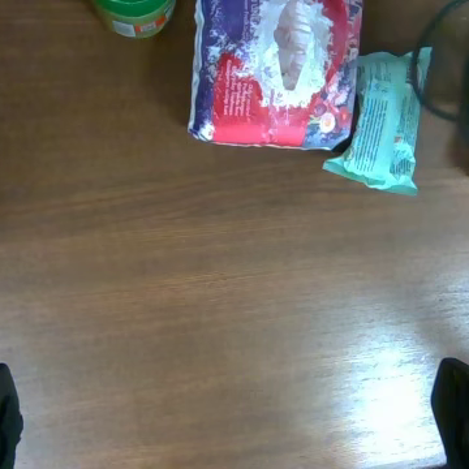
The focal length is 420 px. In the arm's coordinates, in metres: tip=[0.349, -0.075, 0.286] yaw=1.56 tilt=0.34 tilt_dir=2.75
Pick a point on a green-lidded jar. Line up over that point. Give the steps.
Green-lidded jar: at (136, 18)
Where the gripper would land: (186, 227)
Gap right in the picture ≈ -0.036 m
Gap up in the picture ≈ 0.156 m
Picture right, in the arm's axes = (cos(yaw), sin(yaw)) = (cos(1.56), sin(1.56)) = (0.011, 1.000)
Picture up, in the arm's axes = (-sin(yaw), cos(yaw)) = (-1.000, 0.011)
Move = gap right × picture right + gap up × picture up = -0.036 × (0.011, 1.000) + 0.156 × (-1.000, 0.011) = (-0.156, -0.034) m
New position = tip + move = (0.349, -0.075) + (-0.156, -0.034) = (0.193, -0.109) m
Length of the move = √((-0.156)² + (-0.034)²) = 0.160 m
Lined up to begin with (within 0.02 m)? 0.160 ≥ 0.02, so no
